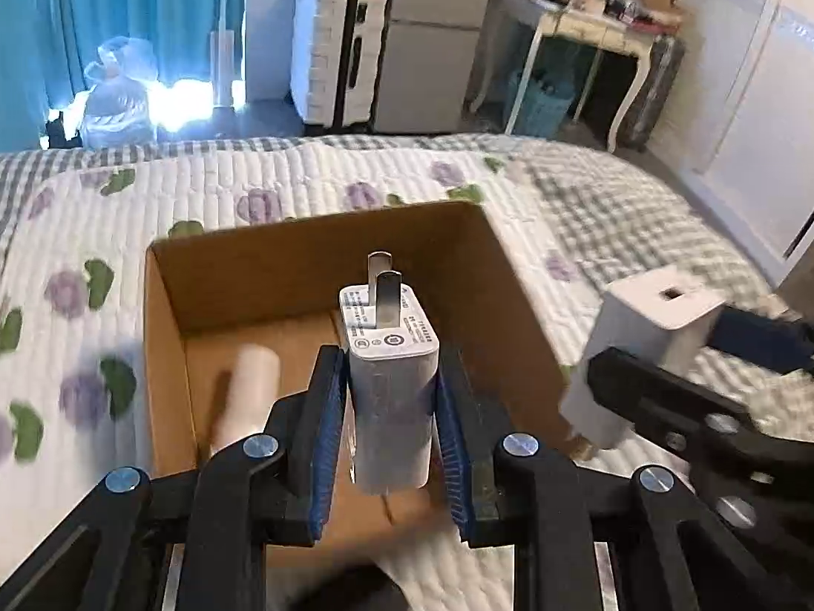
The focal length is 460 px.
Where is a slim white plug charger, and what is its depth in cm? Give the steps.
Pixel: (389, 390)
Edge pixels: (350, 376), (437, 369)
Apparent size = √((437 − 350)² + (376 − 369)²) = 87 px
Actual size ≈ 2.1 cm
Depth = focal length × actual size / apparent size = 460 × 2.1 / 87 = 11.1 cm
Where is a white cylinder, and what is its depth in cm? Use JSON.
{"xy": [248, 390], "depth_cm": 27.0}
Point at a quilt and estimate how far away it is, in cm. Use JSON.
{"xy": [56, 330], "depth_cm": 28.3}
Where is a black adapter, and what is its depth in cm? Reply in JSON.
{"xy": [345, 605], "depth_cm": 20.9}
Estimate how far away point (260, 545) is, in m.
0.062
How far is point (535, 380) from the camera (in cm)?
25.9
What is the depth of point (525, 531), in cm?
6.3
